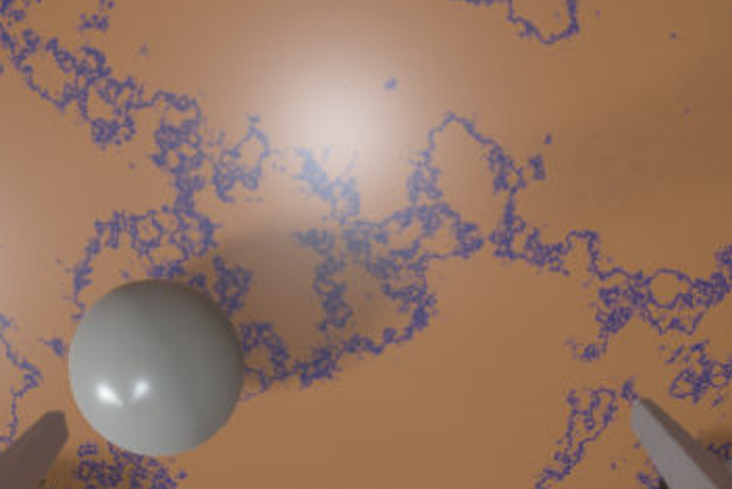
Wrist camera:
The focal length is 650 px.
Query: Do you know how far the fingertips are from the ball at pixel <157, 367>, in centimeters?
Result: Close to 5.0 cm.
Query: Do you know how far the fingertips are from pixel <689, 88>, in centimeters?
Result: Close to 12.5 cm.
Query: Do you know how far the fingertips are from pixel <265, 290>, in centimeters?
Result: Close to 7.3 cm.
